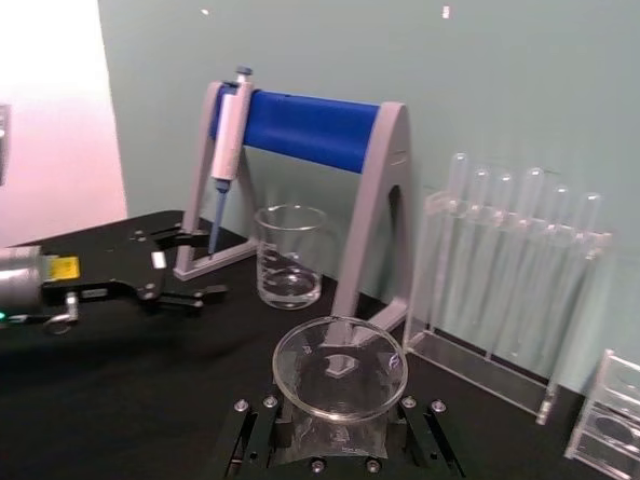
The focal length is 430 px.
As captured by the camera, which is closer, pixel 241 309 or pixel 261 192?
pixel 241 309

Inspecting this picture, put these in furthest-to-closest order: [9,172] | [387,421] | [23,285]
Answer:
1. [9,172]
2. [23,285]
3. [387,421]

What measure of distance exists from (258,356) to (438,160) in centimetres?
29.9

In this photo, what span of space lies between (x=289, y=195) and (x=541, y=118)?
377 millimetres

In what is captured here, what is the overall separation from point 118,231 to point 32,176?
0.33 meters

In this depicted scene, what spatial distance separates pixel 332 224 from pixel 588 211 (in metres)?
0.34

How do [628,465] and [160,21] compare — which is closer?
[628,465]

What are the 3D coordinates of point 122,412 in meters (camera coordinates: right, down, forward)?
(-0.183, 0.160, 0.391)

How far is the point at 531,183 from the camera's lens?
36.2cm

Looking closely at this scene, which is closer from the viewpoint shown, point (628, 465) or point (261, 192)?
point (628, 465)

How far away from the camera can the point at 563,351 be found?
437 mm

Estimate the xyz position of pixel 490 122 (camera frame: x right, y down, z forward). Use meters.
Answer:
(0.173, -0.119, 0.429)

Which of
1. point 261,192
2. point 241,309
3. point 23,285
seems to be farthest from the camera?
point 261,192

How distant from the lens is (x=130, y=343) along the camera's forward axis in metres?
0.48

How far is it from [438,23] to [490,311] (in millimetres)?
314

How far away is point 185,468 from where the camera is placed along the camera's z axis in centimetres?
34.2

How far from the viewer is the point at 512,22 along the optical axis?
390 mm

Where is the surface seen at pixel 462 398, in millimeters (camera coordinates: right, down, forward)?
(143, 159, 426)

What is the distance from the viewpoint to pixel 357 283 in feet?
1.42

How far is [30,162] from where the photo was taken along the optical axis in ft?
2.96

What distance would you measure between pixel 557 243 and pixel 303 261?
28.9 centimetres

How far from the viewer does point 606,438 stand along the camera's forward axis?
0.38 m

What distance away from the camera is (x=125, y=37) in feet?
2.82
